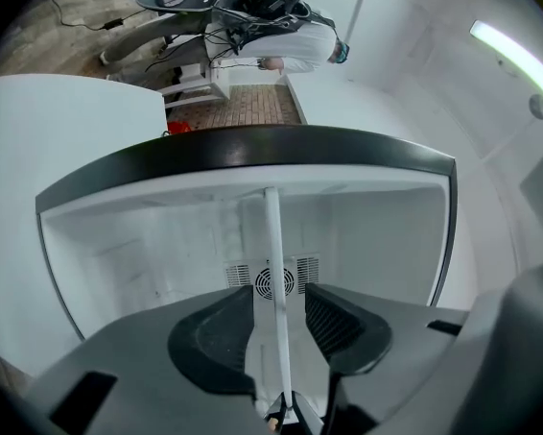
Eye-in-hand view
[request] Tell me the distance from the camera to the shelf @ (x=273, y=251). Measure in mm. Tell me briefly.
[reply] Roughly 85mm.
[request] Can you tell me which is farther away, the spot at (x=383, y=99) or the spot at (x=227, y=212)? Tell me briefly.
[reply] Farther: the spot at (x=383, y=99)
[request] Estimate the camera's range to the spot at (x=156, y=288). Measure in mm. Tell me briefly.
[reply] About 246mm from the camera.
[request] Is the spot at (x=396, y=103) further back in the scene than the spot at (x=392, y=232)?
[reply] Yes.
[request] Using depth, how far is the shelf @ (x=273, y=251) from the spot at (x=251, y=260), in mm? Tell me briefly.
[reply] approx 214mm
